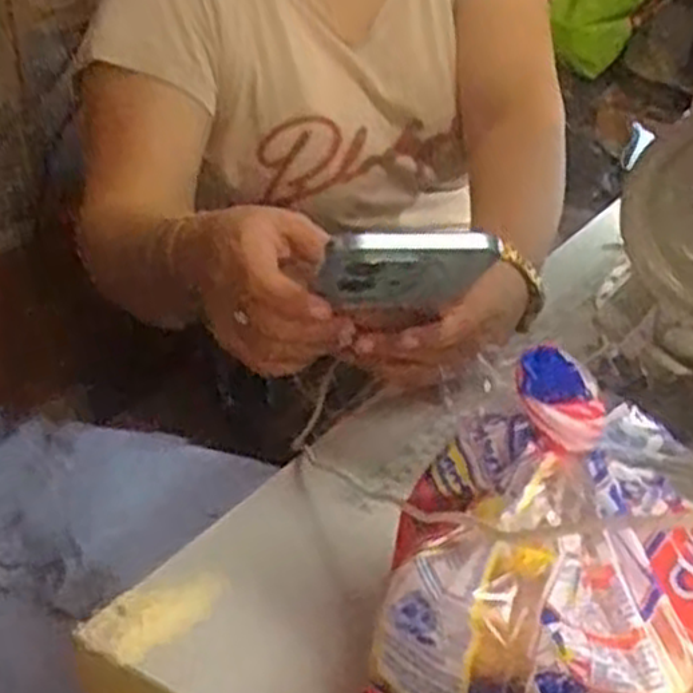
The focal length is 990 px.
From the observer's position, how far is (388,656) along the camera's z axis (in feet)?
1.179

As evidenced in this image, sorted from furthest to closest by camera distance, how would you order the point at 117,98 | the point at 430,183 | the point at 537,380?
the point at 430,183
the point at 117,98
the point at 537,380

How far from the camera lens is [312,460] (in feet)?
1.735

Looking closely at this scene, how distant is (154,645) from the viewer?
0.427 metres

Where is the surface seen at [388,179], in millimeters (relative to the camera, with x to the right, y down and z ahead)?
(35, -137, 813)

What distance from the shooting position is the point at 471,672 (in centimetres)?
34.2

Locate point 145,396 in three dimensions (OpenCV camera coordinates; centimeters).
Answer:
(-21.5, 5.3, 106.1)

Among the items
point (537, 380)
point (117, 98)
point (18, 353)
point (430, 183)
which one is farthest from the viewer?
point (18, 353)

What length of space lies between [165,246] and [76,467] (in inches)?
14.64

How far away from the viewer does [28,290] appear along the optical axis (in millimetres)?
968

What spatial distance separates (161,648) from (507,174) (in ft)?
1.661

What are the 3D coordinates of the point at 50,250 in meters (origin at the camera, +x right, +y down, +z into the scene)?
(-0.286, -0.092, 0.944)

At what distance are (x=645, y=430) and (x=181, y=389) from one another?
29.11 inches

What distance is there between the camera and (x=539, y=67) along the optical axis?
0.790m

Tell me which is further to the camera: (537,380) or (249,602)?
(249,602)

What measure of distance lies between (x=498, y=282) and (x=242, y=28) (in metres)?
0.303

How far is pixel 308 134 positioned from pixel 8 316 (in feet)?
1.296

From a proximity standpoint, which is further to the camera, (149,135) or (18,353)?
(18,353)

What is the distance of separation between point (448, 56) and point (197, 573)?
508mm

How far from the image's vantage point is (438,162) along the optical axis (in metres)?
0.823

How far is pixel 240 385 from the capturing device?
106.5 cm

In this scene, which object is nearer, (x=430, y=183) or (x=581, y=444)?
(x=581, y=444)

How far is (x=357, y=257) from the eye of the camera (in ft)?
1.439
